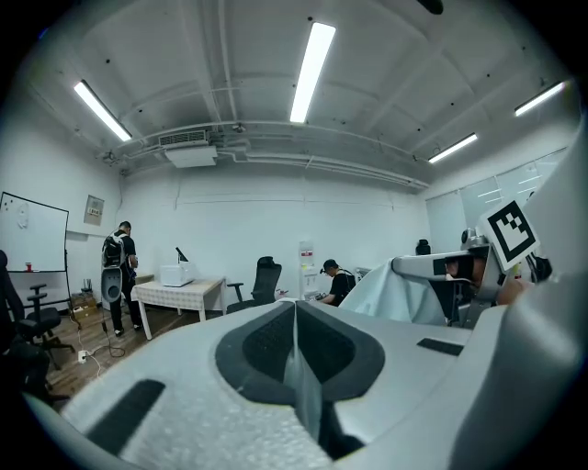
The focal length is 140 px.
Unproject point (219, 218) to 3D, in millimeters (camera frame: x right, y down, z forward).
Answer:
(-1204, -243, 2152)

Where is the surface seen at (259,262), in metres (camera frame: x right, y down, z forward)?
(-0.440, 0.409, 1.863)

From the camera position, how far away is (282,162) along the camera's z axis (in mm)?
2070

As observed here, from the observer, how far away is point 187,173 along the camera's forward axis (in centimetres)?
212.0

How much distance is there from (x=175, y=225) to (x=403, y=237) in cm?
474.3

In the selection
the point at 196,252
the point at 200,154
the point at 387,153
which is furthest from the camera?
the point at 387,153

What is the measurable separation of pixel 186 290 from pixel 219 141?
2.113 m

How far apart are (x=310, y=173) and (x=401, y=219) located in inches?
95.24

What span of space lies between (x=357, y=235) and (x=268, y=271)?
1.807m

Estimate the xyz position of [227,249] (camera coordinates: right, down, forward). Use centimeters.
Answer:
(-103.5, 27.1, 211.6)

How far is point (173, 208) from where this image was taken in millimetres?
2004

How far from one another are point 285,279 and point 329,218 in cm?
133.9

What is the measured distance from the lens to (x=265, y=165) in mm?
2417

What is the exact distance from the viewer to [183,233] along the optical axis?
6.564 feet

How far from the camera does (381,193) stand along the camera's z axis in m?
2.791

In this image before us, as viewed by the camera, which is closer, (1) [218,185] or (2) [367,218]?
(1) [218,185]

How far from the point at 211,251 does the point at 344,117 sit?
3.307m

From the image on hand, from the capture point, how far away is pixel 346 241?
2.469 metres

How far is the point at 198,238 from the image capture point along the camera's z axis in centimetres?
204.8

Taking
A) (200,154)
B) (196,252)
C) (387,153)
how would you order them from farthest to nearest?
(387,153) → (196,252) → (200,154)

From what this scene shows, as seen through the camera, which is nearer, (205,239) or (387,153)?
(205,239)

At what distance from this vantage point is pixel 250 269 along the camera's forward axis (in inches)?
84.27
